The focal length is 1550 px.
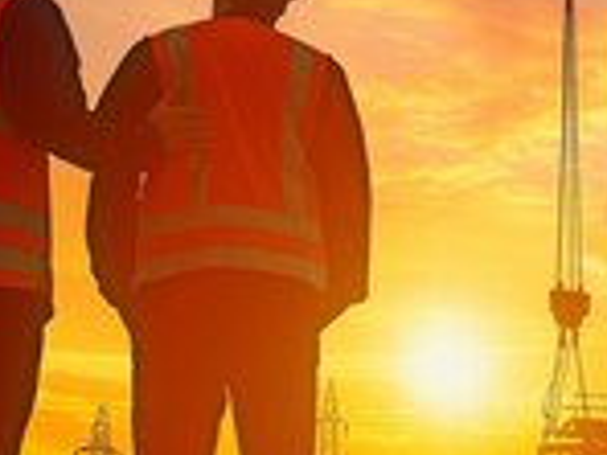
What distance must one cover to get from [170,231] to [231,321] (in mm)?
318

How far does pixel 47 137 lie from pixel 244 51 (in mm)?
720

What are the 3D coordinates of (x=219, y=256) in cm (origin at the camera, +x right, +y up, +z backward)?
(-23, -8, -455)

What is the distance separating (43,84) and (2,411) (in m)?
0.87

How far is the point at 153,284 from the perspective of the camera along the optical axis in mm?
4640

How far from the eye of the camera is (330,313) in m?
4.80

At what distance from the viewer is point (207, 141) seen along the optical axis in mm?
4612

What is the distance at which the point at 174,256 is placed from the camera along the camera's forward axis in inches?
181

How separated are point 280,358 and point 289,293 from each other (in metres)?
0.19

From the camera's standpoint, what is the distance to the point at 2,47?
14.1ft

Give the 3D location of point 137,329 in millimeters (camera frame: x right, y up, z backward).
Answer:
(-469, -295, -4690)

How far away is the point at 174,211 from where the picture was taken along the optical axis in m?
4.63

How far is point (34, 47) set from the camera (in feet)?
14.1

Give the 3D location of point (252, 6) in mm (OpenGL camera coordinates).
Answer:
(-156, 702, -4989)

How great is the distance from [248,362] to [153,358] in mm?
268

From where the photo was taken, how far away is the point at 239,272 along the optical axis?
4.56 meters

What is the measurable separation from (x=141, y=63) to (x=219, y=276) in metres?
0.72

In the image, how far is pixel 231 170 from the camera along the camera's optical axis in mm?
4614
